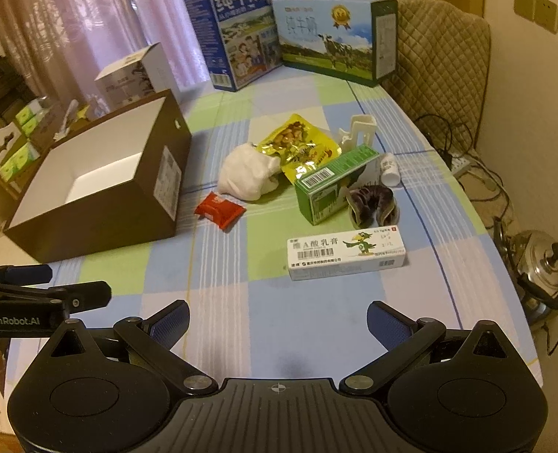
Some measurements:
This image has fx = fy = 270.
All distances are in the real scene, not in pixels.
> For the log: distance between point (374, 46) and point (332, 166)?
34.9 cm
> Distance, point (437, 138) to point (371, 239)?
75.1 cm
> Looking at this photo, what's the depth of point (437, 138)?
80.0 cm
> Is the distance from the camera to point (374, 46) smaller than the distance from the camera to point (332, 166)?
no
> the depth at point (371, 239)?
28.7 cm
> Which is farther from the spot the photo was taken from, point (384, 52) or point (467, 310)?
point (384, 52)
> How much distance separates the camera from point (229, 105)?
57.8 cm
